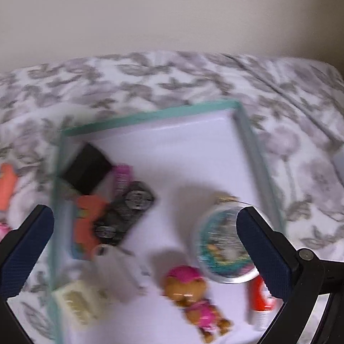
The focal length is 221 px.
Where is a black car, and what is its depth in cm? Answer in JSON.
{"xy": [125, 212], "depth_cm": 19.3}
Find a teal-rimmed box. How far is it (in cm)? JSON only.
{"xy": [149, 117], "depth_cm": 26.4}
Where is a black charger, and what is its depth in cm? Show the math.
Location: (88, 167)
Edges: (71, 188), (102, 152)
Apparent span = √((102 - 71)² + (188 - 152)²) = 48 px
True span ≈ 4.9 cm
Distance = focal length · true span / apparent span = 221 · 4.9 / 48 = 22.6 cm
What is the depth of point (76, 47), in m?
0.39
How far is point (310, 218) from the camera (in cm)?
18.5
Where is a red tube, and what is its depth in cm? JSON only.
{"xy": [259, 301], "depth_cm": 14.0}
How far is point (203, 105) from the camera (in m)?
0.26
